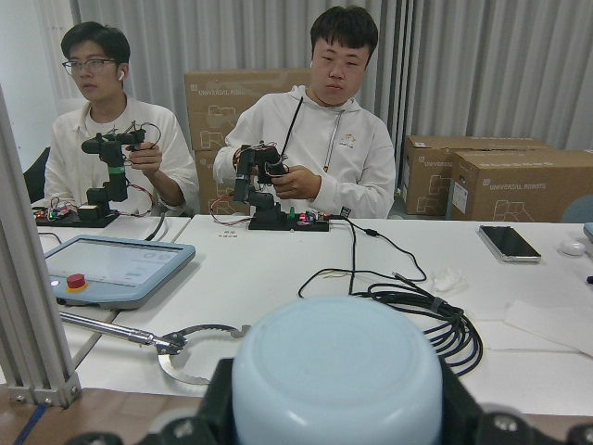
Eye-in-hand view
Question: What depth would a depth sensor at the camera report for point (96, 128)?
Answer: 1441 millimeters.

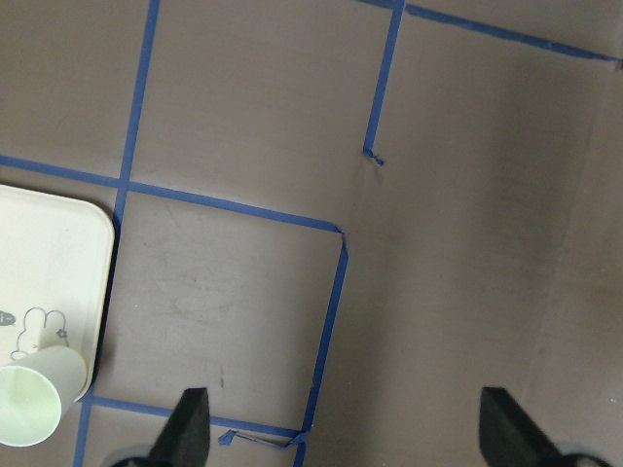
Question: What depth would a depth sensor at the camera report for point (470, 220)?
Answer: 494 millimeters.

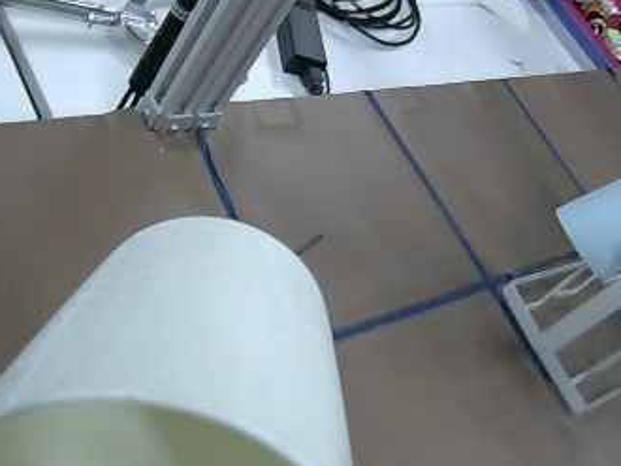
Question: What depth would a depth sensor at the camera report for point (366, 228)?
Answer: 794 millimeters.

